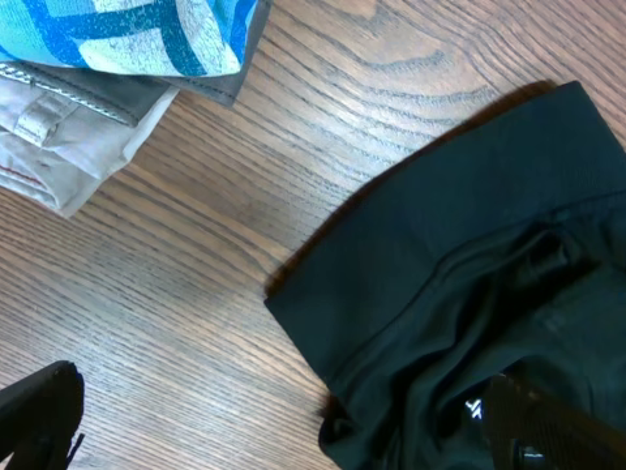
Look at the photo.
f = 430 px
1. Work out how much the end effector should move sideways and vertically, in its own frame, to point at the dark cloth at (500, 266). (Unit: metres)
Right by 0.108 m, down by 0.035 m
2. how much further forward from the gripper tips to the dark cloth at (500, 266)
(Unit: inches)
4.4 in
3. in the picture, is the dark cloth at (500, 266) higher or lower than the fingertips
Higher
